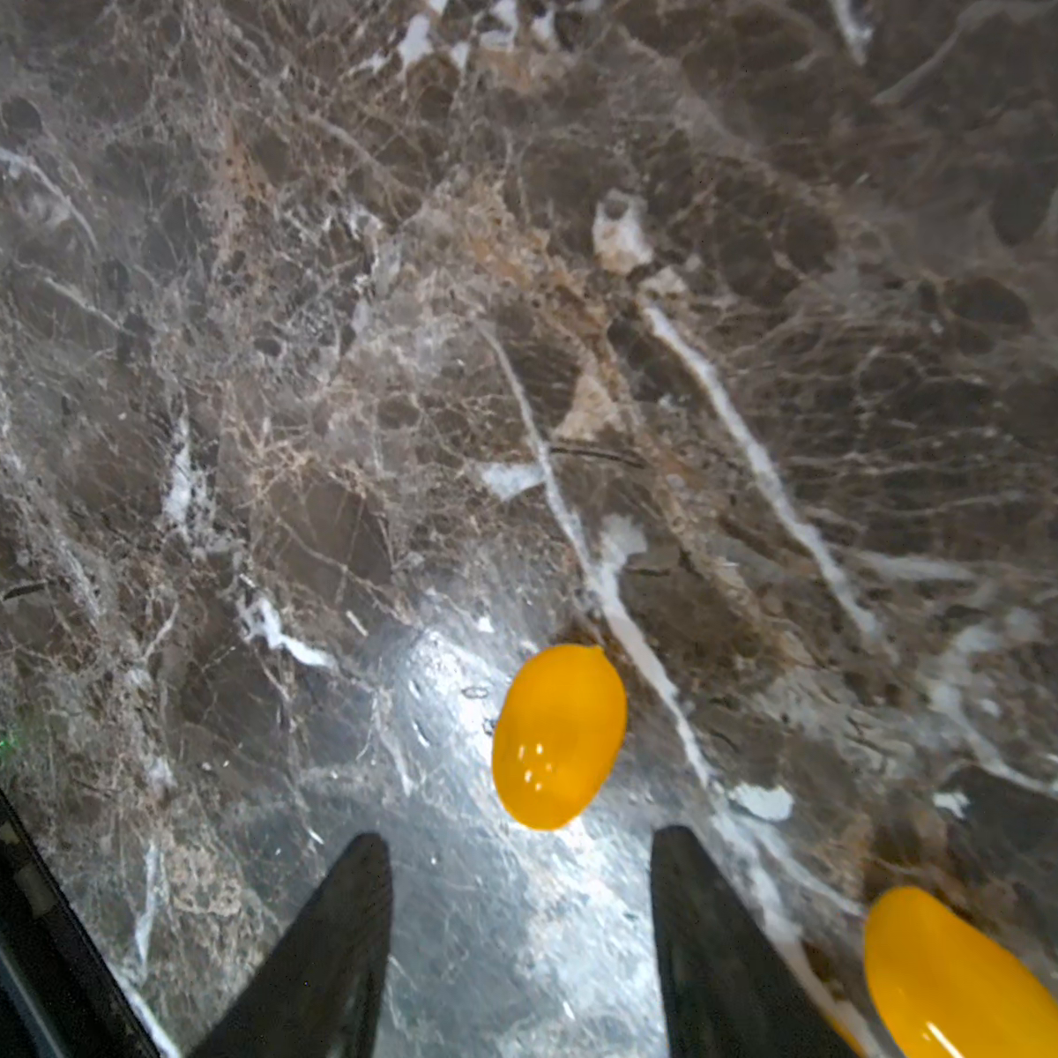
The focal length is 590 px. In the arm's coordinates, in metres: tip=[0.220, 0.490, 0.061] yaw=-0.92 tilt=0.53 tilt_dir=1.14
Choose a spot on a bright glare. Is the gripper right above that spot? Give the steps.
Bright glare: at (455, 677)
Where the gripper would land: (547, 797)
Error right in the image ≈ -0.027 m
Error up in the image ≈ 0.016 m
Image right, in the arm's axes = (cos(yaw), sin(yaw)) = (cos(-0.92), sin(-0.92)) = (0.606, -0.796)
Image up, in the arm's axes = (-sin(yaw), cos(yaw)) = (0.796, 0.606)
Move = error right × image right + error up × image up = -0.027 × (0.606, -0.796) + 0.016 × (0.796, 0.606) = (-0.004, 0.031) m
Goal = tip + move = (0.220, 0.490) + (-0.004, 0.031) = (0.216, 0.521) m
Distance to move = √((-0.004)² + 0.031²) = 0.031 m
Lined up (within 0.02 m)? 0.031 ≥ 0.02, so no
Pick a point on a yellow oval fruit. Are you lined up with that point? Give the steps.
Yellow oval fruit: at (559, 734)
Where the gripper would land: (547, 797)
Error right in the image ≈ 0.003 m
Error up in the image ≈ 0.012 m
Image right, in the arm's axes = (cos(yaw), sin(yaw)) = (cos(-0.92), sin(-0.92)) = (0.606, -0.796)
Image up, in the arm's axes = (-sin(yaw), cos(yaw)) = (0.796, 0.606)
Move = error right × image right + error up × image up = 0.003 × (0.606, -0.796) + 0.012 × (0.796, 0.606) = (0.011, 0.005) m
Goal = tip + move = (0.220, 0.490) + (0.011, 0.005) = (0.231, 0.495) m
Distance to move = √(0.011² + 0.005²) = 0.012 m
Lined up (within 0.02 m)? 0.012 < 0.02, so yes
